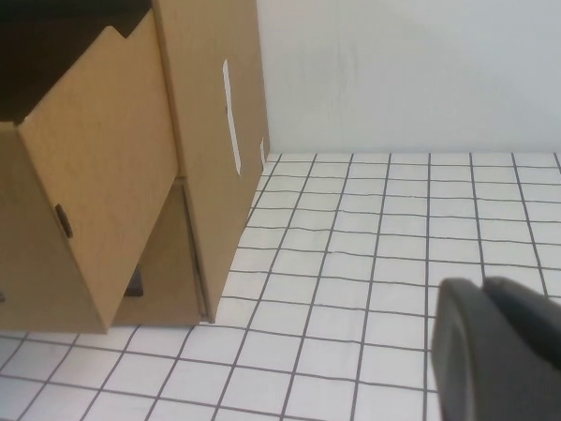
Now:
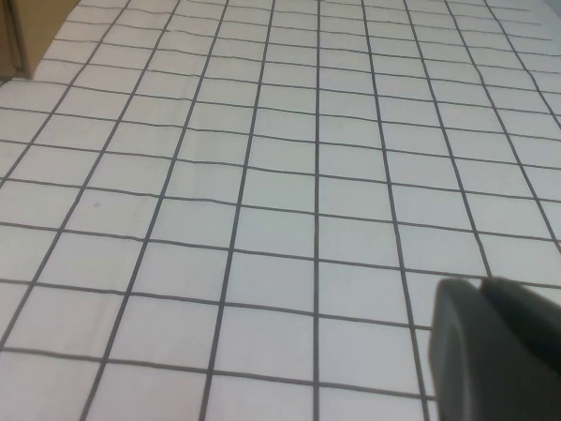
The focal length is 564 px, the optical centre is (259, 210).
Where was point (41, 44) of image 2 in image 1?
[220, 284]
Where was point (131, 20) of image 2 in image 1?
[295, 242]
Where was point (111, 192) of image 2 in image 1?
out of view
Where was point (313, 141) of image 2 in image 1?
hidden
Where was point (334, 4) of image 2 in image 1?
[492, 202]
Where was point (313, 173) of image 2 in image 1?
out of view
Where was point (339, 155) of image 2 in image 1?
hidden
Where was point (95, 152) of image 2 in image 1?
[276, 416]
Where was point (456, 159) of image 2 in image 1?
out of view
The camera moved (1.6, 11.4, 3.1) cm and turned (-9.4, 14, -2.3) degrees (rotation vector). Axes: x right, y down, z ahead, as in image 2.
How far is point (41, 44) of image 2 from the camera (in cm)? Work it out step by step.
Match in image 1: (220, 284)
Lens distortion: small
Without the rotation = (220, 284) rotated by (9.4, -14, 2.3) degrees = (76, 187)
Parallax in y = 187 - 44 = 143 px
Pixels from centre = 187 - 210 = -23 px
Depth = (focal length * move down - pixels from centre * move ahead) / parallax = (564 * 11.4 - (-23) * 3.1) / 143 = (6429.6 - (-71.3)) / 143 = 6500.9 / 143 = 45.5 cm
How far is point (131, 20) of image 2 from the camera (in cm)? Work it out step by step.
Match in image 1: (295, 242)
Lens distortion: small
Without the rotation = (295, 242) rotated by (9.4, -14, 2.3) degrees = (156, 147)
Parallax in y = 147 - 20 = 127 px
Pixels from centre = 147 - 210 = -63 px
Depth = (focal length * move down - pixels from centre * move ahead) / parallax = (564 * 11.4 - (-63) * 3.1) / 127 = (6429.6 - (-195.3)) / 127 = 6624.9 / 127 = 52.2 cm
